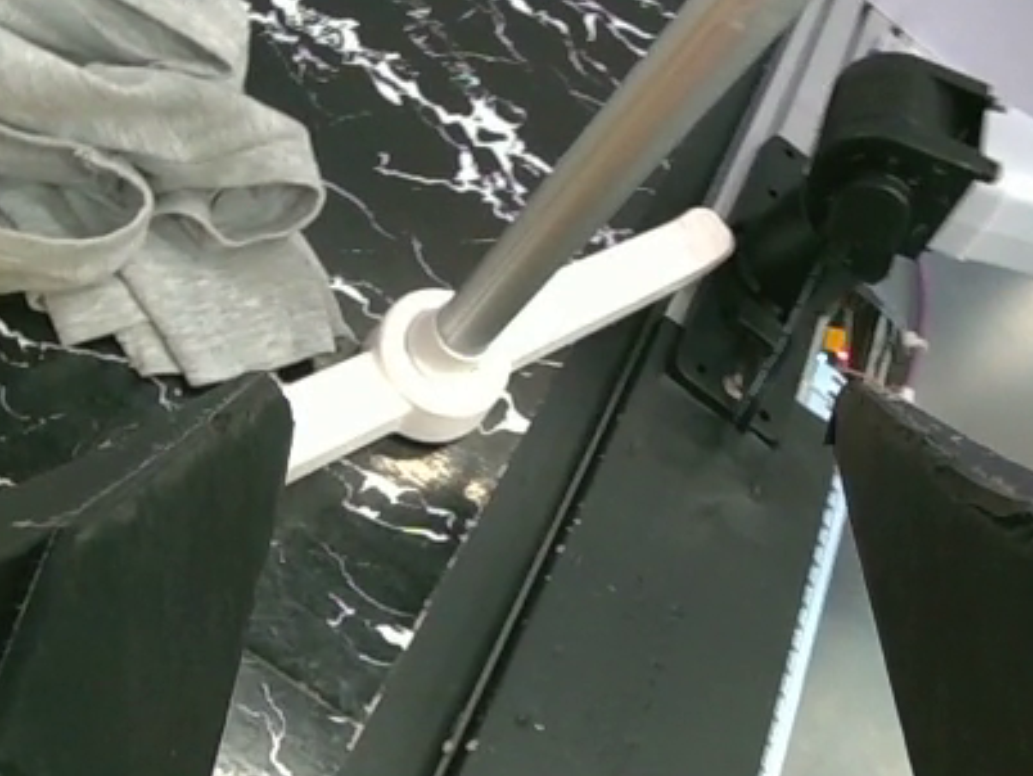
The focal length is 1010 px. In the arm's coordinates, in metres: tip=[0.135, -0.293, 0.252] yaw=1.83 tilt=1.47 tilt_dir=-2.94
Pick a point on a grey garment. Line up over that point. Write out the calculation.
Grey garment: pixel (42, 44)
Where the gripper would land: (217, 698)
Offset right in the picture ~ -0.110 m
Offset up in the picture ~ 0.183 m
Picture right, in the arm's axes = (cos(yaw), sin(yaw)) = (cos(1.83), sin(1.83)) = (-0.256, 0.967)
Picture up, in the arm's axes = (-sin(yaw), cos(yaw)) = (-0.967, -0.256)
Move = offset right * picture right + offset up * picture up = -0.110 * (-0.256, 0.967) + 0.183 * (-0.967, -0.256) = (-0.149, -0.153) m
New position = tip + move = (0.135, -0.293) + (-0.149, -0.153) = (-0.014, -0.446) m
Distance to move = sqrt((-0.149)**2 + (-0.153)**2) = 0.214 m
Lined up before the move (within 0.02 m)? 0.214 >= 0.02, so no
